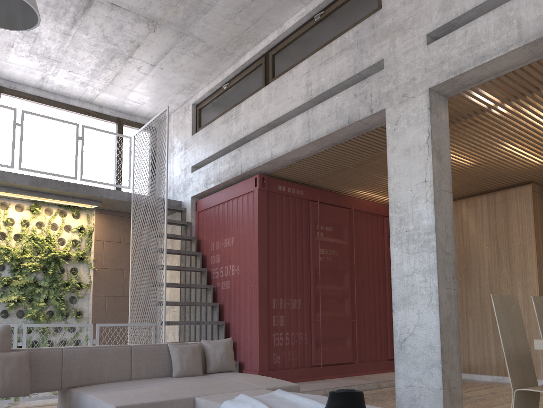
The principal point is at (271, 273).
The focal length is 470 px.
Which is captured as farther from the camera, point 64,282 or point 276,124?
point 64,282

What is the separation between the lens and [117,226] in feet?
28.4

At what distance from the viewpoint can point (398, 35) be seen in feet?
16.0

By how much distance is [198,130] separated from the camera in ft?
27.6

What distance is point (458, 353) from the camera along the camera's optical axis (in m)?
4.44

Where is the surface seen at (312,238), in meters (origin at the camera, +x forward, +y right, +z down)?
(7.46, 0.66, -0.58)

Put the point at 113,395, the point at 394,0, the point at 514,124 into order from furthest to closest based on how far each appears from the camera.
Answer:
the point at 514,124, the point at 394,0, the point at 113,395

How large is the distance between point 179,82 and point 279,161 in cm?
281

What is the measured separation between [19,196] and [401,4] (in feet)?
20.5

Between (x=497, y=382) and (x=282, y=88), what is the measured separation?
226 inches

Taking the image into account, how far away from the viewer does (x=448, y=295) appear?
442 cm

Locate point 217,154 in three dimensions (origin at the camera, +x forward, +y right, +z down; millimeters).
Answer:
(7789, -910, -2004)

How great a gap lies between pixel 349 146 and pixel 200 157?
3.09m

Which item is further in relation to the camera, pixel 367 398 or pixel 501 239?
pixel 501 239

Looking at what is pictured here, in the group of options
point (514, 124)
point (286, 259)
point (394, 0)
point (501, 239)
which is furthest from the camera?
point (501, 239)

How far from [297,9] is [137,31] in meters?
2.29

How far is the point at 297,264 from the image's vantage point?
7.27 metres

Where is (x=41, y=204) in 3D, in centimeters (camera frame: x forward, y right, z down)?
(805, -398, -120)

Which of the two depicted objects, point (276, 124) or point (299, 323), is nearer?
point (276, 124)

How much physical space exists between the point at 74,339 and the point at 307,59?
596cm

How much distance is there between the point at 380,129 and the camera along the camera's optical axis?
18.2ft

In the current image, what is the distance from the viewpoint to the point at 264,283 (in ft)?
22.3

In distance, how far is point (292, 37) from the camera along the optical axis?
6.40 metres
